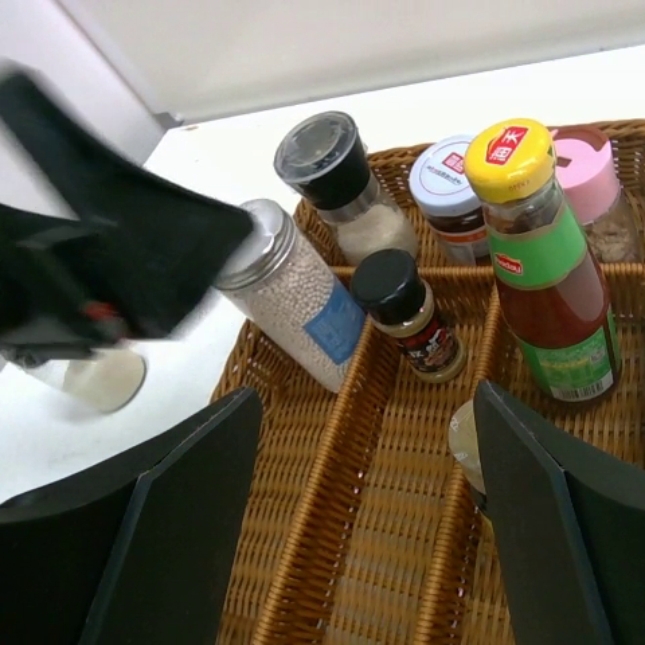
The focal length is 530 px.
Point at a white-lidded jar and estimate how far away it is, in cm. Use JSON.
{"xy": [276, 278], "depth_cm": 29.6}
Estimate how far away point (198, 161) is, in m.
0.705
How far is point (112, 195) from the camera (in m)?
0.189
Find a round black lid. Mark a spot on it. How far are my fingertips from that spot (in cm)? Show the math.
Where the fingertips would meet: pixel (366, 395), depth ≈ 14.9 cm
Round black lid: pixel (389, 289), depth ≈ 29.1 cm
Forward = object depth - fingertip depth = 29.1 - 14.9 = 14.2 cm
Right of the fingertips ≈ 0.8 cm
Down from the fingertips ≈ -4.0 cm
Distance = √(forward² + right² + down²) = √(14.2² + 0.8² + (-4.0)²) = 14.8 cm
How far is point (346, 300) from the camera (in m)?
0.342
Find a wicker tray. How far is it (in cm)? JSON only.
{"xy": [364, 547], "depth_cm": 32.8}
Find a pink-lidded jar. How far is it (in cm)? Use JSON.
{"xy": [586, 174], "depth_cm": 27.7}
